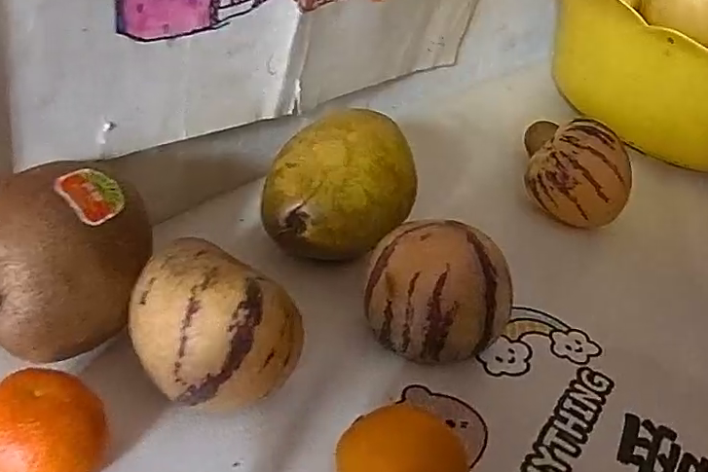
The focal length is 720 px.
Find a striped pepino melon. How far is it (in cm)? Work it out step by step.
Position in the image: (436, 289)
Endpoints: (365, 292), (511, 292)
Size in the image = 511 − 365 = 146 px
True size ≈ 4.8 cm
Distance from the camera = focal length × true size / size in the image = 720 × 4.8 / 146 = 23.7 cm
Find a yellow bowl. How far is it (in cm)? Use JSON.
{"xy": [701, 109], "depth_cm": 41.3}
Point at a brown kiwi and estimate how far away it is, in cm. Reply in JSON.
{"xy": [57, 245], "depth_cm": 17.4}
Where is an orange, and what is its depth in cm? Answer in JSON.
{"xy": [42, 420], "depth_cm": 15.3}
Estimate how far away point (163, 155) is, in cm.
24.7
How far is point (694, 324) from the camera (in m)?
0.319
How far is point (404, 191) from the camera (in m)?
0.265
